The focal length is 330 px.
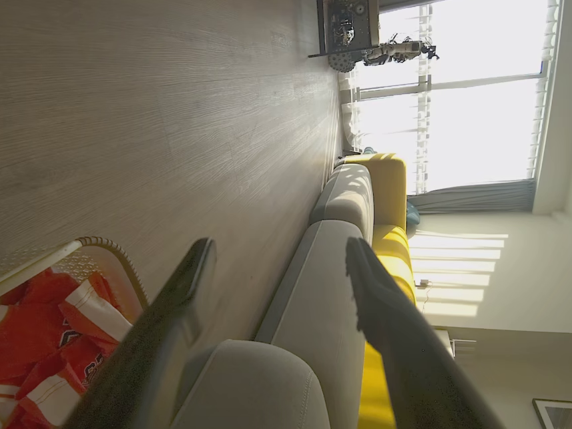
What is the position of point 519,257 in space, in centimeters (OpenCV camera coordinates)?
(205.0, 38.2, 282.2)

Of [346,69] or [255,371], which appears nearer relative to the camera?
[255,371]

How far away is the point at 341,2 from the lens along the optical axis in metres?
3.005

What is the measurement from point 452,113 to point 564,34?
1153 millimetres

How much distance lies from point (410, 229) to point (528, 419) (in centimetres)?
195.1

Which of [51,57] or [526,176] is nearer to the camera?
[51,57]

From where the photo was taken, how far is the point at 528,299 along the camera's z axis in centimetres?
234.9

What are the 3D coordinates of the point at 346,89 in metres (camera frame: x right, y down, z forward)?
(0.677, -1.406, 3.642)

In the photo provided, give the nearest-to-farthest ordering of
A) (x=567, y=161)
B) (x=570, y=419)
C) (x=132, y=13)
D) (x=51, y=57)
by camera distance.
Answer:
(x=51, y=57), (x=132, y=13), (x=570, y=419), (x=567, y=161)

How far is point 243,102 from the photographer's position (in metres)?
1.164

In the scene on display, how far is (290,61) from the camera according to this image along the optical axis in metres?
1.776

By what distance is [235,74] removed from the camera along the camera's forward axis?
1.115 m

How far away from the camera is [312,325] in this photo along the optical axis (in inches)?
44.02

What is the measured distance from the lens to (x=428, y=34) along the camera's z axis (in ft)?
10.654

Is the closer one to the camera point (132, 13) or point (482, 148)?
point (132, 13)

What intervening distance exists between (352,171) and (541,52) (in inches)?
92.16

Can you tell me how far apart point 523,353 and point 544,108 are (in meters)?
2.465

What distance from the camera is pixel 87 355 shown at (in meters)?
0.416

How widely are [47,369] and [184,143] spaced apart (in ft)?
1.876

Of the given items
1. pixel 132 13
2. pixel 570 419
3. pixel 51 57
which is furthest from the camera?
pixel 570 419

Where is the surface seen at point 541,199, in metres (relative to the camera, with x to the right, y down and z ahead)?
(2.732, -0.164, 3.407)

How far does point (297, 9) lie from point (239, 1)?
96.0cm

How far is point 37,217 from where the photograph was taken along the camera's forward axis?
46.4 centimetres
